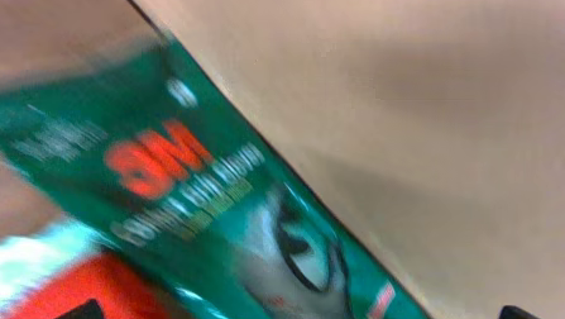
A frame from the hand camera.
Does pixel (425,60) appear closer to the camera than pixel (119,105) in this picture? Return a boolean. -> true
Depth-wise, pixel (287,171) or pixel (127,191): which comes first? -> pixel (127,191)
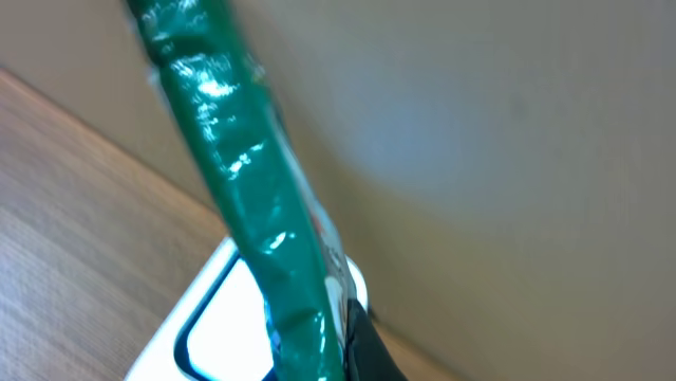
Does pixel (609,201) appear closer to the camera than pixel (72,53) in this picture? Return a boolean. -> true
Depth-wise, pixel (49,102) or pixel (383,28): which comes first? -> pixel (383,28)
